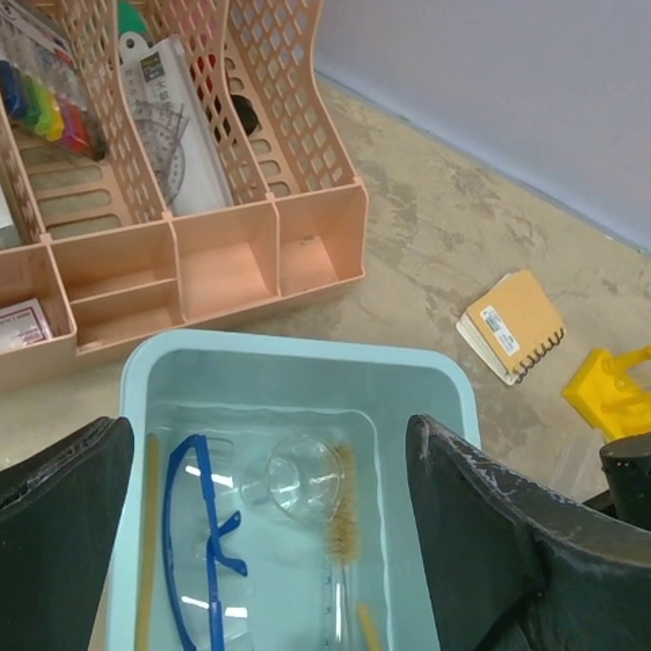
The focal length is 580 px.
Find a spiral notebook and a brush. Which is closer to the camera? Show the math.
Spiral notebook: at (510, 326), depth ≈ 57.5 cm
Brush: at (342, 545), depth ≈ 41.2 cm
Depths: 41.2 < 57.5
Closer to the camera: brush
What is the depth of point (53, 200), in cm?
46.4
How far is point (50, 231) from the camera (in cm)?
45.5
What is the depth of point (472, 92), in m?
0.608
